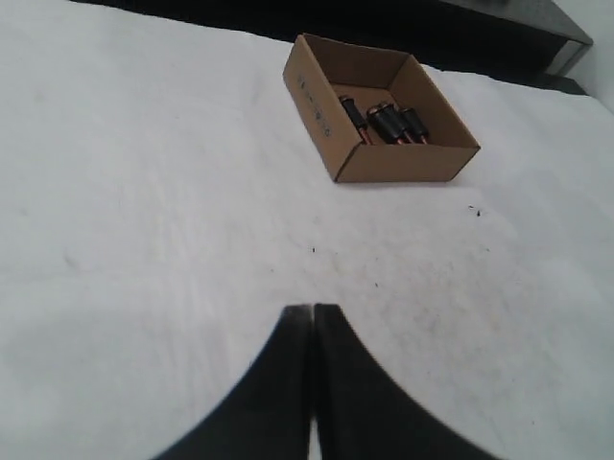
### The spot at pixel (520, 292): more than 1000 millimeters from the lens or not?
No.

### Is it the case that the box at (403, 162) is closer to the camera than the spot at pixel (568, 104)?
Yes.

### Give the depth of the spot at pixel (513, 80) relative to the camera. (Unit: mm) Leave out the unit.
754

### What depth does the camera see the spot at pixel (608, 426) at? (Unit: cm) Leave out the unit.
35.8

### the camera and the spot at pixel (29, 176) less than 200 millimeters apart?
No.

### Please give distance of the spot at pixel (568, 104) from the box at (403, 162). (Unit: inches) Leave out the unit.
18.8

